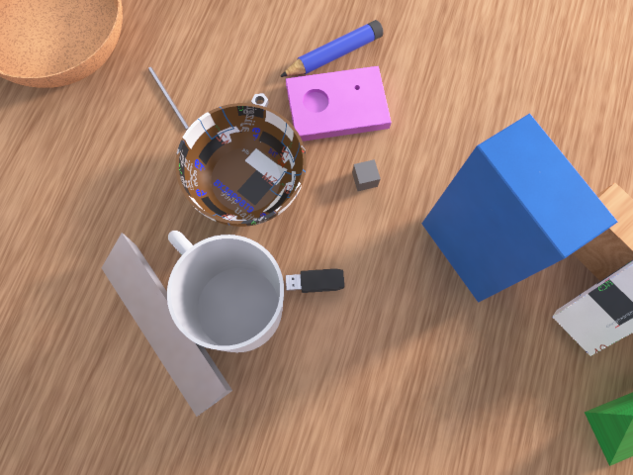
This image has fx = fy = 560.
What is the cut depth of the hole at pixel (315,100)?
approximately 0.6 centimetres

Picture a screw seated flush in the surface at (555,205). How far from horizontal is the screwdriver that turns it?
approximately 90 deg

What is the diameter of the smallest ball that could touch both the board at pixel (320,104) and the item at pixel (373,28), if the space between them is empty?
approximately 0.4 centimetres

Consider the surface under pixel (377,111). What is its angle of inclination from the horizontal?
approximately 0 deg

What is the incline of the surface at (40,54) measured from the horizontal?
approximately 0 deg

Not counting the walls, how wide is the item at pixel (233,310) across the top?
approximately 7.2 centimetres

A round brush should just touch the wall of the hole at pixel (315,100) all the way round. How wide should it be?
approximately 2.3 centimetres

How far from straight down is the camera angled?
approximately 16 deg

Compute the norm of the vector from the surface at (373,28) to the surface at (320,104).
approximately 8.7 centimetres

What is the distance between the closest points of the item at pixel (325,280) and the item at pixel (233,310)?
approximately 0.6 centimetres

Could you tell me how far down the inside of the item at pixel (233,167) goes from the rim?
approximately 3.8 centimetres

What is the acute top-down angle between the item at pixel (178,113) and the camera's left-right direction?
approximately 58 deg

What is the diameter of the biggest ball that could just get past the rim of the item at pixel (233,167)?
approximately 9.7 centimetres

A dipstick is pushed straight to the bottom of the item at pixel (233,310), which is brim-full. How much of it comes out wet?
approximately 7.7 centimetres

